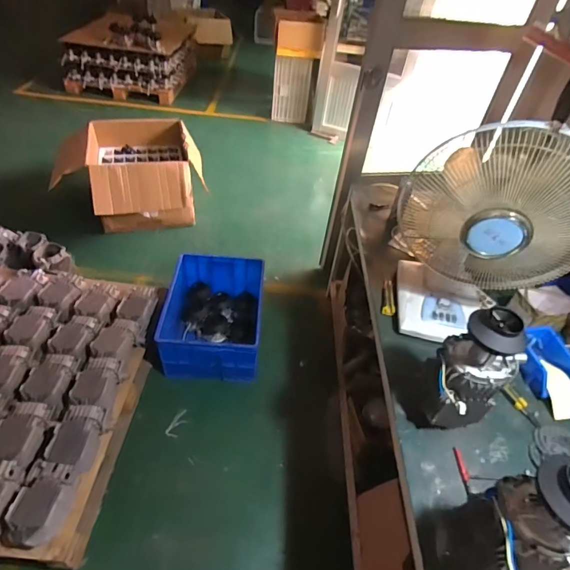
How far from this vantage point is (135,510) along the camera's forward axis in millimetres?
1378

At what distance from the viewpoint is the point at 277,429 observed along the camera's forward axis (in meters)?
1.585

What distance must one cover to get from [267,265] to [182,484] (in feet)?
4.509

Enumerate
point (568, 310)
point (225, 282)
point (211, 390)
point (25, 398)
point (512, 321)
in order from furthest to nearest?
point (225, 282) > point (211, 390) > point (25, 398) > point (568, 310) > point (512, 321)

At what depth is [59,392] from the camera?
141.2cm

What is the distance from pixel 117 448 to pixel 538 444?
53.96 inches

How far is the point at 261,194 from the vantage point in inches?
103.20

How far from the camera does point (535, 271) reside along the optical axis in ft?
3.081

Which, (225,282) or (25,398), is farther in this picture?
(225,282)

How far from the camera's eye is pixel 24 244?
1.962m

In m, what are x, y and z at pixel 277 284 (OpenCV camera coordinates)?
(-0.042, -0.001, 2.296)

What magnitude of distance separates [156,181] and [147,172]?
0.209ft

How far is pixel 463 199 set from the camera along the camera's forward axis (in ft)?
2.737

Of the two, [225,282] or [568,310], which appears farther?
[225,282]

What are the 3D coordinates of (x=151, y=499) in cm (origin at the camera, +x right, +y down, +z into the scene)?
(-48.0, 77.4, 141.2)

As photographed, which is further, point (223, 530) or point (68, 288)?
point (68, 288)

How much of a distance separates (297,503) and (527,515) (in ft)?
3.217

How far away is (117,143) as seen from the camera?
2.501 meters

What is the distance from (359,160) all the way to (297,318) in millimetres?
843

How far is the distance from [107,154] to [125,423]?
1741mm

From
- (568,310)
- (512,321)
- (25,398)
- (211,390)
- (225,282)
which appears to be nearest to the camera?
(512,321)

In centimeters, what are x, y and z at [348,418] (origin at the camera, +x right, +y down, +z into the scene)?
(25.0, 52.5, 153.7)

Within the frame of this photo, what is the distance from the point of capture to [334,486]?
1429mm
